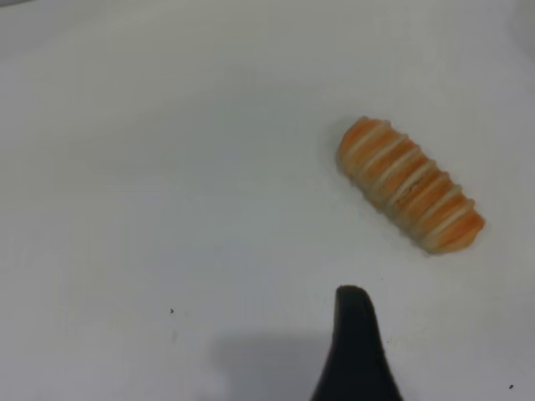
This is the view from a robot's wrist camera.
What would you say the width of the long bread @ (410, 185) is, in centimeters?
Approximately 6.5 centimeters

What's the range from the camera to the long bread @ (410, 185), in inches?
Approximately 17.6 inches

